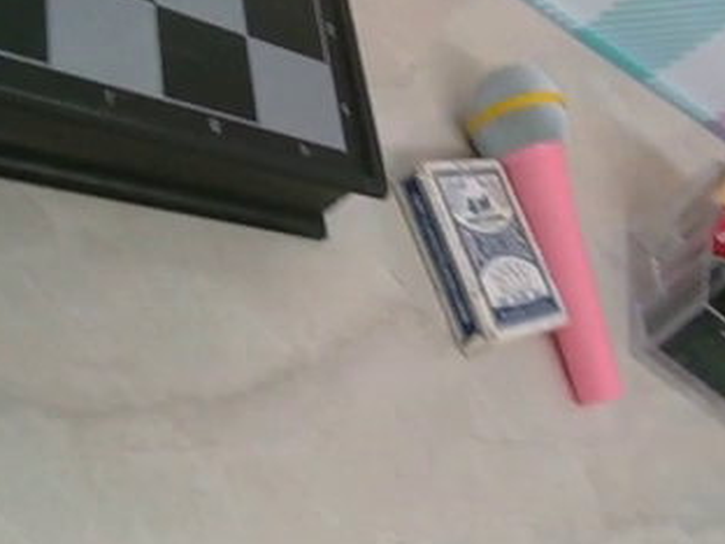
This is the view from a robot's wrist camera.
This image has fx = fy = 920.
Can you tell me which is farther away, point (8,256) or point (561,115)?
That's point (561,115).
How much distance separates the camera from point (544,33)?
About 23.9 inches.
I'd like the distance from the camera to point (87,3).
11.6 inches or so.
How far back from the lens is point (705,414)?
That's 21.3 inches.
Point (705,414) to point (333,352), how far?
About 11.1 inches, straight-line.
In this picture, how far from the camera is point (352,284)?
Looks like 15.2 inches.
